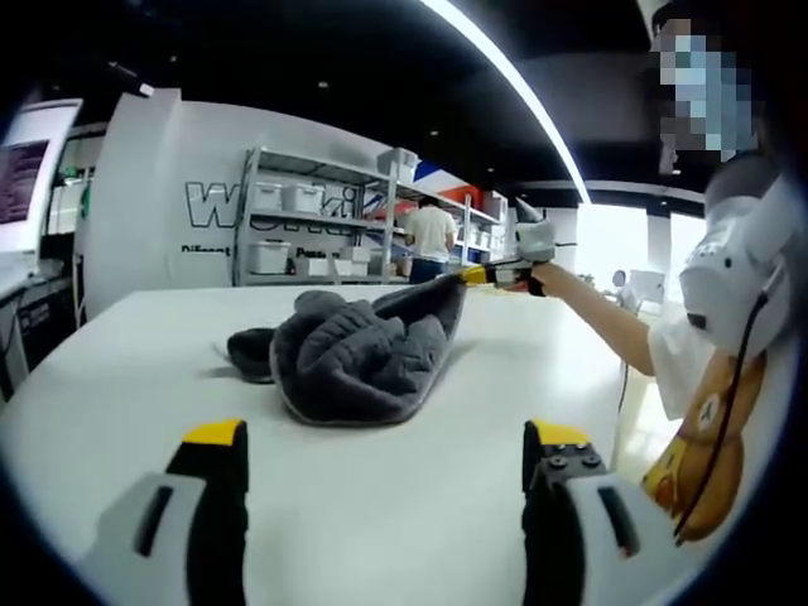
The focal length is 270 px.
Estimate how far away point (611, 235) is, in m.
4.292
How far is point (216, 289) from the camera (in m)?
0.874
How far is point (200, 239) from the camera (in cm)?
207.4
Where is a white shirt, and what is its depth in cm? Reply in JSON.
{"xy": [431, 224], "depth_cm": 253.1}
